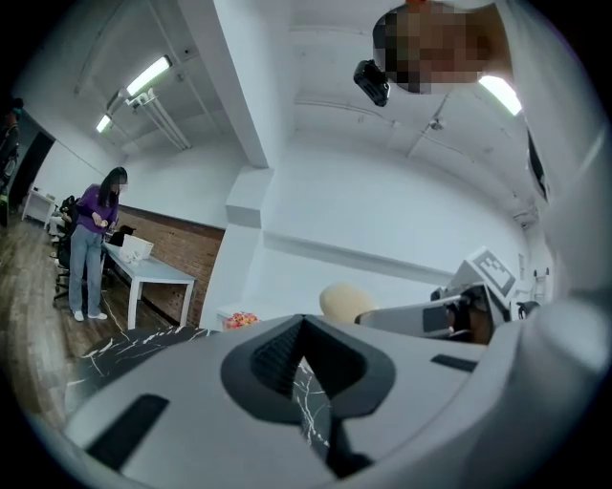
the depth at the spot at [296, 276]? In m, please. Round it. 1.5
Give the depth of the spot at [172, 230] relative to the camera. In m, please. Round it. 1.7
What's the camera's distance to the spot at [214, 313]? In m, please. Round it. 1.2
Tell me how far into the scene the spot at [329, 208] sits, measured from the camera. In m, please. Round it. 1.5
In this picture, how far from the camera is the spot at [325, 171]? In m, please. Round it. 1.6
